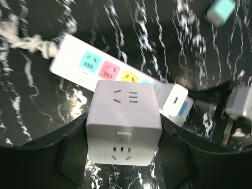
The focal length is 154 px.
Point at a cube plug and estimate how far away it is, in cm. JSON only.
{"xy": [125, 118], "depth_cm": 11.8}
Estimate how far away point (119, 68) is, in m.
0.311
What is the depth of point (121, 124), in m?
0.113
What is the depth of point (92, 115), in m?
0.119
